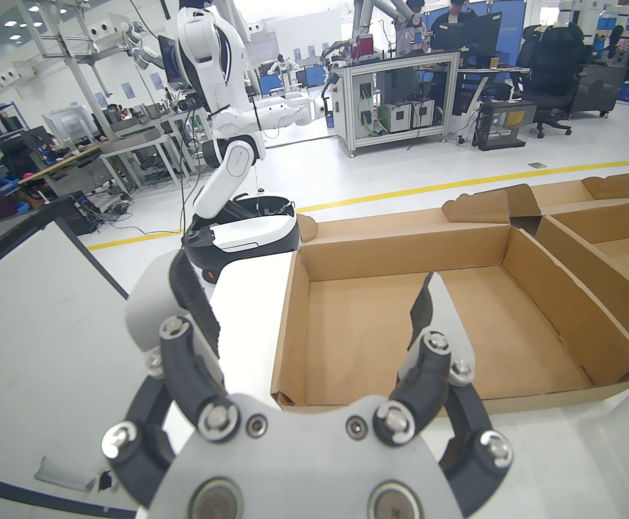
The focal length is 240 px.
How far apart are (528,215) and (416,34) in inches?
132.49

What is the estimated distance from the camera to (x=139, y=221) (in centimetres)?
261.1

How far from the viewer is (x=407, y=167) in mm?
2399

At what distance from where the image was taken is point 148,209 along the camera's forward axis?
2.803 metres

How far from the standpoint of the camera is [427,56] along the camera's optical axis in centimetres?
226.7

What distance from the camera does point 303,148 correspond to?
3457mm

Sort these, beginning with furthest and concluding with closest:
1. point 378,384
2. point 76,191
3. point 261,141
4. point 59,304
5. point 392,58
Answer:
1. point 76,191
2. point 392,58
3. point 261,141
4. point 59,304
5. point 378,384

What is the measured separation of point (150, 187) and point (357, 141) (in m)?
2.995

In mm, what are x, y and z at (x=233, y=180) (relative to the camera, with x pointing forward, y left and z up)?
(1272, 398, 447)

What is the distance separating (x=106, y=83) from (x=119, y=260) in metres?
4.220

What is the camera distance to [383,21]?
2.811 m

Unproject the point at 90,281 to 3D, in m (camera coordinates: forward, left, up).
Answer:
(0.438, 0.422, -0.038)

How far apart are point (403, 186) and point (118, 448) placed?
2.384 meters

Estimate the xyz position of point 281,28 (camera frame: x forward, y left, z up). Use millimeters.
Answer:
(3970, 448, 4207)

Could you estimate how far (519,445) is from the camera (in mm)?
191

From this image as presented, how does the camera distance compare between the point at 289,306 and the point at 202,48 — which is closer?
the point at 289,306

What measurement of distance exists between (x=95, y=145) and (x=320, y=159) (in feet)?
9.914

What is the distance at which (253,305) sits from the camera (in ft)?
1.261

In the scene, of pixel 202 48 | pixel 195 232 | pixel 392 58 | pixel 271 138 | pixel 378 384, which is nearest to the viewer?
pixel 378 384

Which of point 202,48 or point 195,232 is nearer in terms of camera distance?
point 202,48

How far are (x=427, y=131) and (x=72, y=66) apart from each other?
15.045 ft

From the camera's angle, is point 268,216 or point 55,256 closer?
point 55,256

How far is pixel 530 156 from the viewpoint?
218.2cm
